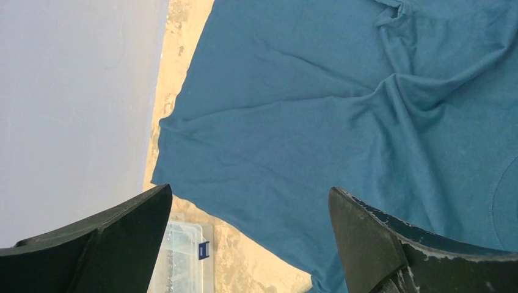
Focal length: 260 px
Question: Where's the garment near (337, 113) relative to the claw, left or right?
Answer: right

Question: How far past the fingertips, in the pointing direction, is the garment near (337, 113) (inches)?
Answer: 6.7 in

